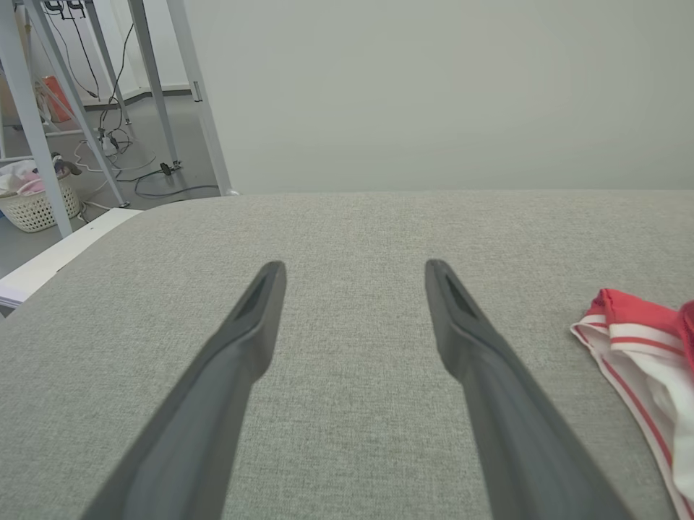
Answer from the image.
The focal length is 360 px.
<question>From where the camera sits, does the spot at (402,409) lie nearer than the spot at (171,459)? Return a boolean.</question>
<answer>false</answer>
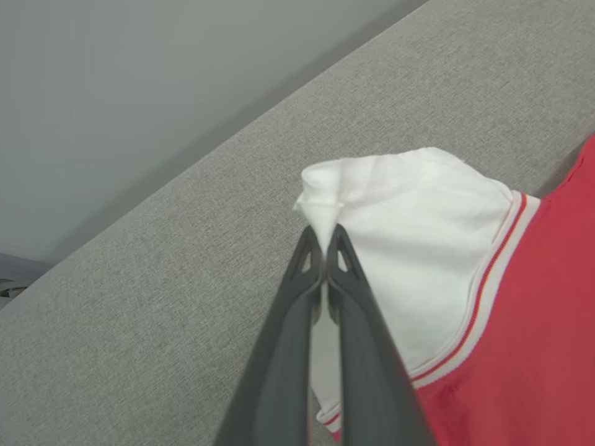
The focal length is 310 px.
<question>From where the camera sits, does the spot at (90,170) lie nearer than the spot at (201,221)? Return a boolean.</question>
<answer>false</answer>
